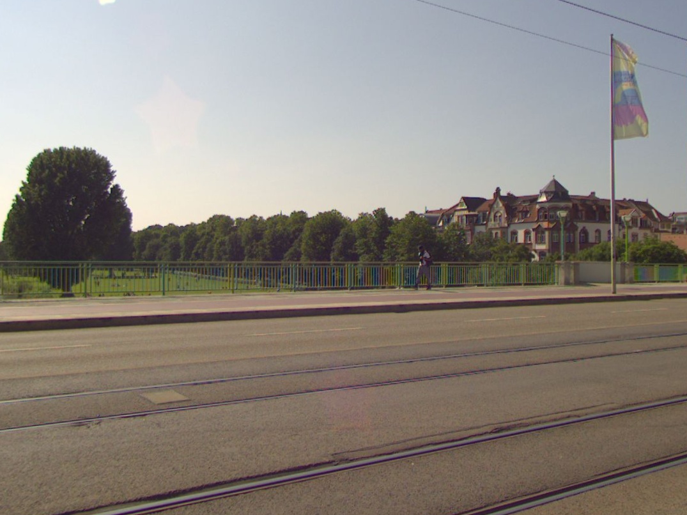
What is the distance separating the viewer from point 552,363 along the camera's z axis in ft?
26.7

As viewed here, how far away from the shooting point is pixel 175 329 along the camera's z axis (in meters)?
12.1

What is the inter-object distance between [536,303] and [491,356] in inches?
455

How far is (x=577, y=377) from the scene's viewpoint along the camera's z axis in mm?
7243

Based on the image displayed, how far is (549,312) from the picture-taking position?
54.3 feet

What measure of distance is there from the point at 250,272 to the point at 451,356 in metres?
14.1

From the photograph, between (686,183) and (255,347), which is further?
(686,183)

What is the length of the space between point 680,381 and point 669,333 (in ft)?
15.9

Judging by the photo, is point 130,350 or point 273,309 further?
point 273,309

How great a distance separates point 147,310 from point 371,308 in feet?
20.7

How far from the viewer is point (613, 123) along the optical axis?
26106mm

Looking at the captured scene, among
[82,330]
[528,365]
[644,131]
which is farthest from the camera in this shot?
[644,131]

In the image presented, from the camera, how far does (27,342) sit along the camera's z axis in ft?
32.4

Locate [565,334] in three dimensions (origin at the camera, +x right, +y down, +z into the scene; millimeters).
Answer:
(3696, 1240, 11043)

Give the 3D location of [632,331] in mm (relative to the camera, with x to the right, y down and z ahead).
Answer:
(5055, 1264, 11728)

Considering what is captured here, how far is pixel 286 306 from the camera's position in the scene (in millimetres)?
16590

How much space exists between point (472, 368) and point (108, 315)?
908 cm

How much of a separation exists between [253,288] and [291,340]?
10656 millimetres

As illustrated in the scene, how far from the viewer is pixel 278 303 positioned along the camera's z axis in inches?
649

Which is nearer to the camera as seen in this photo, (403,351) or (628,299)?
(403,351)

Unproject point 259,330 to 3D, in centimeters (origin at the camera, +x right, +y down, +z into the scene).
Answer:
(-157, 131, 1162)

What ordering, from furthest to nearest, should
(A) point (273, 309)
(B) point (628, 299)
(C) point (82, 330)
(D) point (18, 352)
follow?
(B) point (628, 299), (A) point (273, 309), (C) point (82, 330), (D) point (18, 352)

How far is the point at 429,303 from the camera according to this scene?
1951 centimetres
